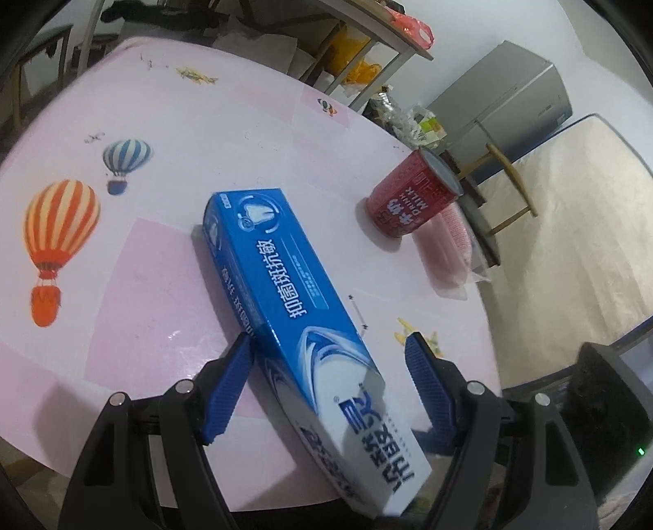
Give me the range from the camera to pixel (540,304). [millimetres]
1065 mm

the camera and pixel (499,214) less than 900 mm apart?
nope

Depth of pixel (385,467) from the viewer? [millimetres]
87 mm

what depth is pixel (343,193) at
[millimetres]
258 mm

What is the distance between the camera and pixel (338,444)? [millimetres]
87 mm

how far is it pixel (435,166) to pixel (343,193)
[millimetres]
99 mm

